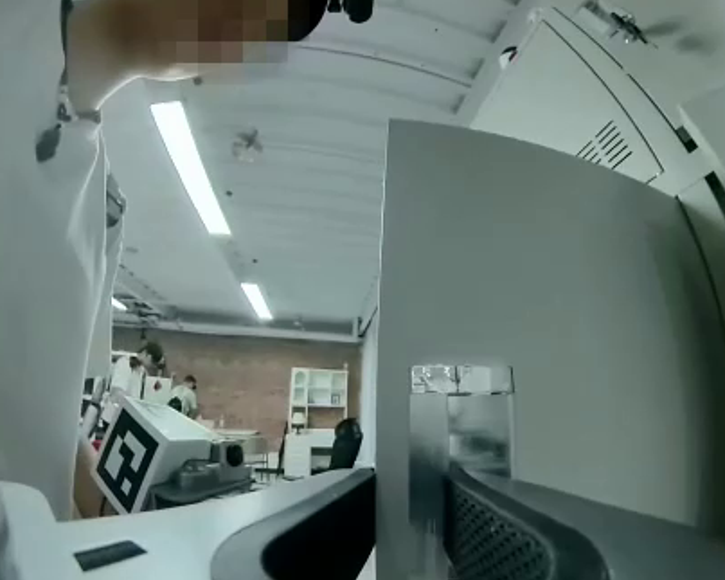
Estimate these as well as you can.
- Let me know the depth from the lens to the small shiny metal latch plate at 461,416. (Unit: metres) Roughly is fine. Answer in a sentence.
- From the lens, the small shiny metal latch plate at 461,416 is about 0.09 meters away.
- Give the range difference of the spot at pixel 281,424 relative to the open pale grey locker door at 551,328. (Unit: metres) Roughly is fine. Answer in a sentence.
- The depth gap between the open pale grey locker door at 551,328 and the farther spot at pixel 281,424 is 4.27 meters.
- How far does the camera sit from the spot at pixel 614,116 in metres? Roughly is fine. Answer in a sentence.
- The camera is separated from the spot at pixel 614,116 by 0.21 meters.
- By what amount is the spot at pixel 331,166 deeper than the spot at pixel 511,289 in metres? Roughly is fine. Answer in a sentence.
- Taking the spot at pixel 511,289 as the reference, the spot at pixel 331,166 is farther away by 1.95 meters.
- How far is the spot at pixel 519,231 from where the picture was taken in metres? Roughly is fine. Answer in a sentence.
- From where the picture was taken, the spot at pixel 519,231 is about 0.12 meters away.
